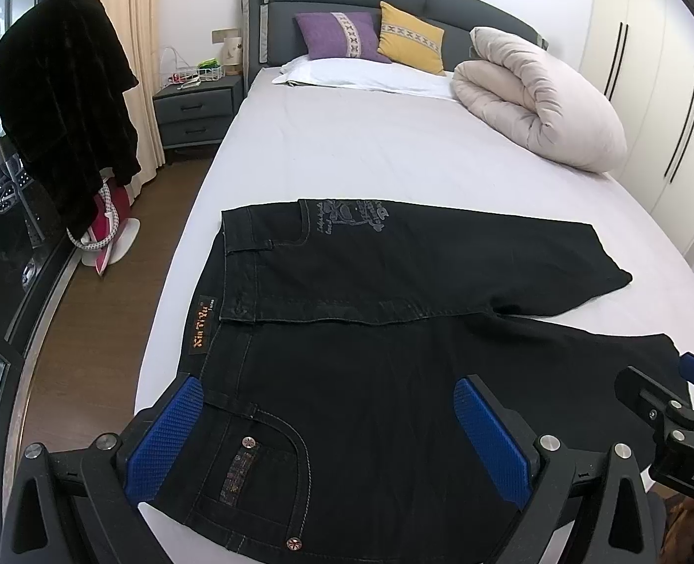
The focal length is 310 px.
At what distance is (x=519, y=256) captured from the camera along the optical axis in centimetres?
42.2

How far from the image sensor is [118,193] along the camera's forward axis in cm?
86.1

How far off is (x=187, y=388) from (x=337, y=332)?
8.14 inches

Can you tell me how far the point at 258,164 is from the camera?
528 mm

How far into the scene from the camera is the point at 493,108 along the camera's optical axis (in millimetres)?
931

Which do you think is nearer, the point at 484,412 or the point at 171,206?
the point at 484,412

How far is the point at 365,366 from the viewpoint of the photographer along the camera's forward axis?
273mm

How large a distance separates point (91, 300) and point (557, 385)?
125.3 centimetres

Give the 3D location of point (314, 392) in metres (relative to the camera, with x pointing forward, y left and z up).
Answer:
(0.249, 0.027, -0.094)

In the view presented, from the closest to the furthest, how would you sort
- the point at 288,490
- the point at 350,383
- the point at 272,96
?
the point at 288,490
the point at 350,383
the point at 272,96

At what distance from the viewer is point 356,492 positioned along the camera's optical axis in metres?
0.195

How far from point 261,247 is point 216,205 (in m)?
0.144

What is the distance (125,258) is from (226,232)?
0.882m

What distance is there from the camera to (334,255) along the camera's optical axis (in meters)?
0.369

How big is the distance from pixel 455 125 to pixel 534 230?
21.34 inches

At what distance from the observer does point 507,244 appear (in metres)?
0.439

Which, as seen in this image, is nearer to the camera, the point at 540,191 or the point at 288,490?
the point at 288,490

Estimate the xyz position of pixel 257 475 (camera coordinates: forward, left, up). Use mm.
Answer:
(193, 66, -147)

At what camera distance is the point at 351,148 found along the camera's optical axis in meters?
0.609

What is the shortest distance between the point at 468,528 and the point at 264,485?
0.172 meters

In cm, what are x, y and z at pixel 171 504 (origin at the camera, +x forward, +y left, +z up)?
(15.9, 13.2, -17.0)

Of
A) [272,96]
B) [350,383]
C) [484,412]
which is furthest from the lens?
[272,96]

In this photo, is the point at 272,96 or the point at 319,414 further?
the point at 272,96
